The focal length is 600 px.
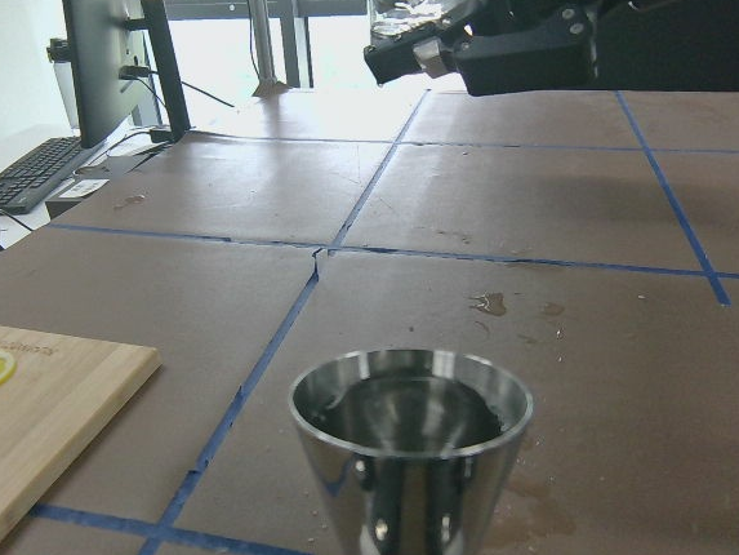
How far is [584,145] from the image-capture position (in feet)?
3.23

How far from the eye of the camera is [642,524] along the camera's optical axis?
0.36 metres

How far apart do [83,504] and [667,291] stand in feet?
1.75

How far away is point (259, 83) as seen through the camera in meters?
1.40

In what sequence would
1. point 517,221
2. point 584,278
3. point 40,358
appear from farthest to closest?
1. point 517,221
2. point 584,278
3. point 40,358

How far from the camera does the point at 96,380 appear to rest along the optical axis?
1.547 feet

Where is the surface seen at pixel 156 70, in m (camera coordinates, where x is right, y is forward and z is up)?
(-0.411, 1.157, 0.400)

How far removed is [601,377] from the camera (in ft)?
1.58

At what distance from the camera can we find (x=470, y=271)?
0.64 meters

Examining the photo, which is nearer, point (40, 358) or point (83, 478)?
point (83, 478)

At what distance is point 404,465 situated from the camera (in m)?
0.12

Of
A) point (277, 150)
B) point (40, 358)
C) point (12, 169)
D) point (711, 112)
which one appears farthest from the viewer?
point (12, 169)

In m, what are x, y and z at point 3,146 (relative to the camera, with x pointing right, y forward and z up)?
(-0.898, 1.456, 0.321)

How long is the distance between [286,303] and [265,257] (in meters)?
0.11

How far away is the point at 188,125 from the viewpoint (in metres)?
1.21

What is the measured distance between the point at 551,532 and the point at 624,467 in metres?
0.08

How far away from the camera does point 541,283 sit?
0.61 metres

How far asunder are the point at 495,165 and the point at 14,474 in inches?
29.18

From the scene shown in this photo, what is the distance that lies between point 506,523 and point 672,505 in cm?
10.5

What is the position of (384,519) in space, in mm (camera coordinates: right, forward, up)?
(3, 131, -53)

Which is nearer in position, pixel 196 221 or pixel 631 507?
pixel 631 507

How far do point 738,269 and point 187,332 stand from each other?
1.819 feet

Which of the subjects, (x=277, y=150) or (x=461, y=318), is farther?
(x=277, y=150)
